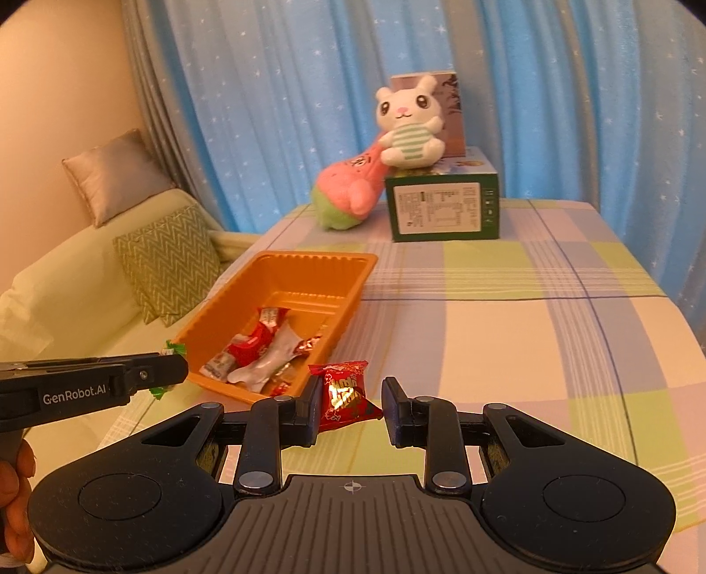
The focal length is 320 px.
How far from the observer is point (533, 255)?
0.508 metres

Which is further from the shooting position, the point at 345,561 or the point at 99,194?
the point at 99,194

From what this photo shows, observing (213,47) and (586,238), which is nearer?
(586,238)

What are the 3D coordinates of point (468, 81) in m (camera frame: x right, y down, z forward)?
(0.275, -0.528, 0.612)

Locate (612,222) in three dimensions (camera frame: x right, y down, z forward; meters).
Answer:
(0.726, -0.232, 0.690)

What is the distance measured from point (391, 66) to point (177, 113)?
3.384 ft

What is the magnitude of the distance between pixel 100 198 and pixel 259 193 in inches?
28.80

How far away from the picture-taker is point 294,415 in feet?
0.310

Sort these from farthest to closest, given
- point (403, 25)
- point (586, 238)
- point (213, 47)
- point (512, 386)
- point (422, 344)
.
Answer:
point (213, 47) → point (403, 25) → point (586, 238) → point (422, 344) → point (512, 386)

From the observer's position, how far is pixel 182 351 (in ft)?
0.662

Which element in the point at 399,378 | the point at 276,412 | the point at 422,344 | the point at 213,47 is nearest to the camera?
the point at 276,412

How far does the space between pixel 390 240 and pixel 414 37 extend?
0.596m

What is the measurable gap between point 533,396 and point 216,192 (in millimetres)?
1538

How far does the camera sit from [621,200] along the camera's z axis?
2.115ft

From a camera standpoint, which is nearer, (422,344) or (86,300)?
(422,344)

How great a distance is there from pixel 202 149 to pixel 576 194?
1488 mm

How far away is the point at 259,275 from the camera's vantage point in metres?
0.538

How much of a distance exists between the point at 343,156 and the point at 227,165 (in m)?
0.632

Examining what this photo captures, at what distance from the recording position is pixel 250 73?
94.3 centimetres

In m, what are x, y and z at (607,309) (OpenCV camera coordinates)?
(0.368, 0.006, 0.373)

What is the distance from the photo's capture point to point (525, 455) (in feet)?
0.200

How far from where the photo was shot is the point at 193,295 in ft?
4.078

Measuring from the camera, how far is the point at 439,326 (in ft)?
1.400
